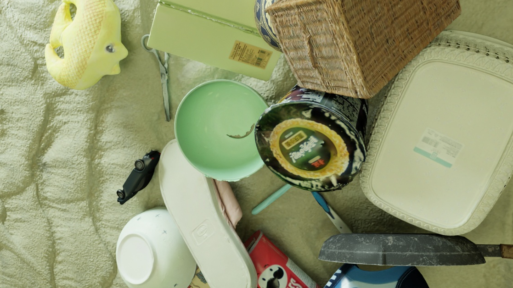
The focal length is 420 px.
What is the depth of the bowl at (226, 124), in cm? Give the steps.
Opposite edges: (220, 79), (220, 180)
True size: about 15.2 cm
Apparent size = 180 - 79 = 101 px
Distance = focal length * true size / apparent size = 420 * 15.2 / 101 = 63.2 cm
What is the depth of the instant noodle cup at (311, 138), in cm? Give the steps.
Opposite edges: (254, 136), (365, 136)
True size: about 14.3 cm
Apparent size = 365 - 254 = 111 px
Distance = focal length * true size / apparent size = 420 * 14.3 / 111 = 54.1 cm
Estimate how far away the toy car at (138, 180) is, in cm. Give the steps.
Opposite edges: (155, 150), (122, 204)
True size: about 10.7 cm
Apparent size = sqrt((155 - 122)^2 + (204 - 150)^2) = 63 px
Distance = focal length * true size / apparent size = 420 * 10.7 / 63 = 71.3 cm
